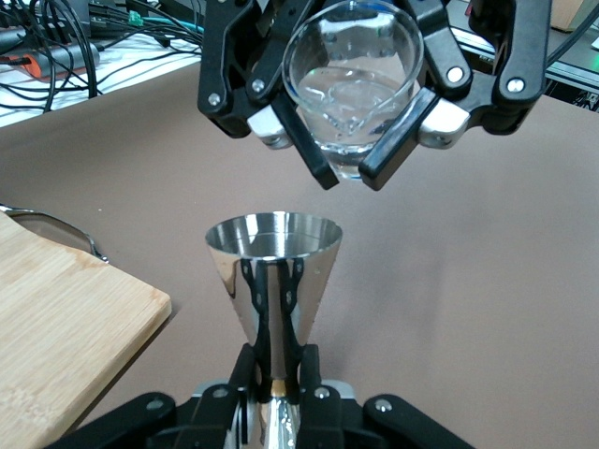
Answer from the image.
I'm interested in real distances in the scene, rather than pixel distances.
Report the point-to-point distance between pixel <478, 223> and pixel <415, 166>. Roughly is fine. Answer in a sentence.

They're about 122 millimeters apart.

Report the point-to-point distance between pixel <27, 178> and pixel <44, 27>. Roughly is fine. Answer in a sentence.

They're about 300 millimeters apart.

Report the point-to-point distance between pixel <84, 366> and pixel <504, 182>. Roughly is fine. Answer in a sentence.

They're about 547 millimeters apart.

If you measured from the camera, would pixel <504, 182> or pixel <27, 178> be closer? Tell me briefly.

Should be pixel <27, 178>.

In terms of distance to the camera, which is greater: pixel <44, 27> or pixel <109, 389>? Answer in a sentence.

Pixel <44, 27> sits farther back.

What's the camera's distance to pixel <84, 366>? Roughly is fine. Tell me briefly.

About 206 millimeters.

